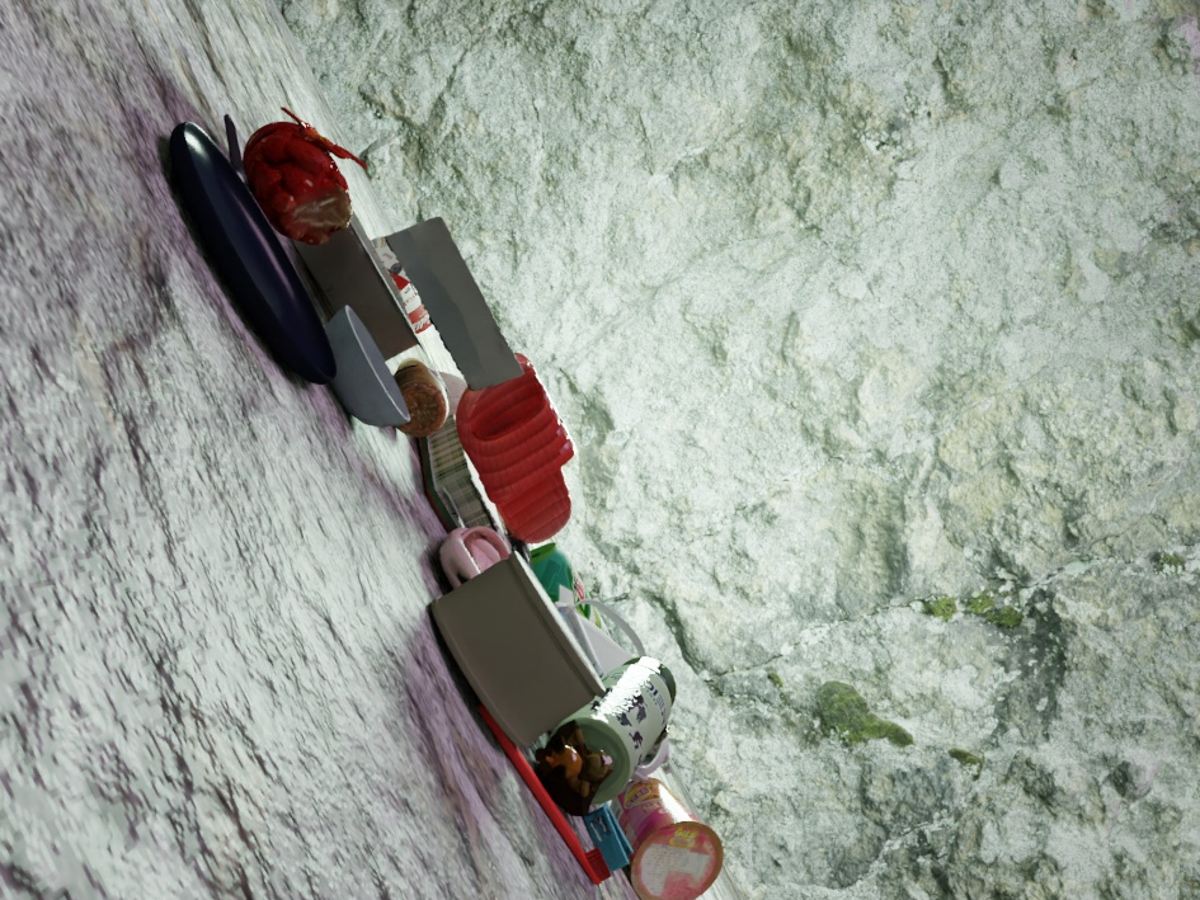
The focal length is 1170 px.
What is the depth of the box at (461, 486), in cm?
123.1
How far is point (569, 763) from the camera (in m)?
0.885
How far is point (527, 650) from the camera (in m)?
0.822
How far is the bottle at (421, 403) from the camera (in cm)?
121.6
